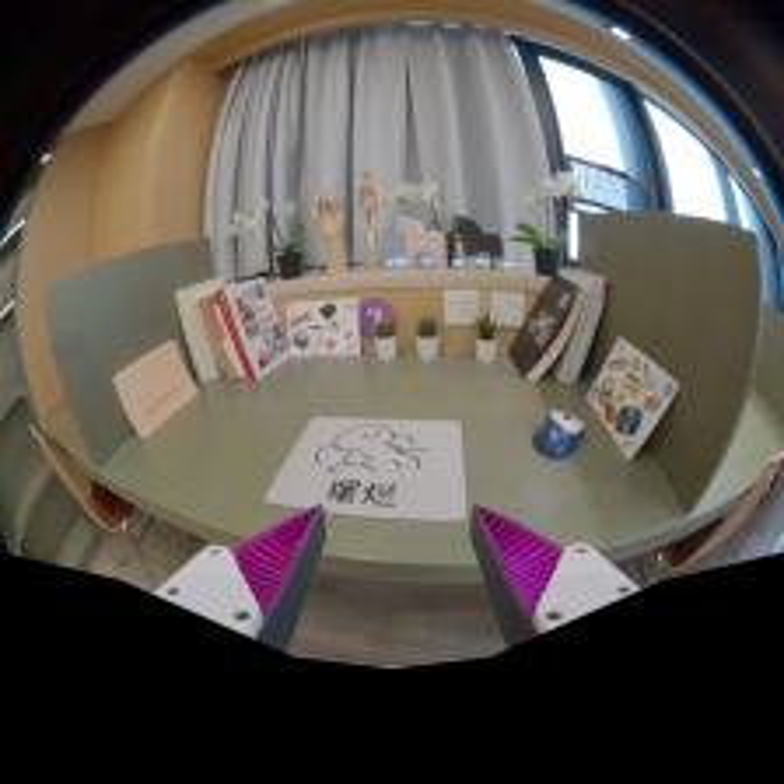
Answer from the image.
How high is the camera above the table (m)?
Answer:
around 0.291 metres
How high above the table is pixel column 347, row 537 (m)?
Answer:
around 0.000 metres
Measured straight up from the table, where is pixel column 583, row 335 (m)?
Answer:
around 0.114 metres
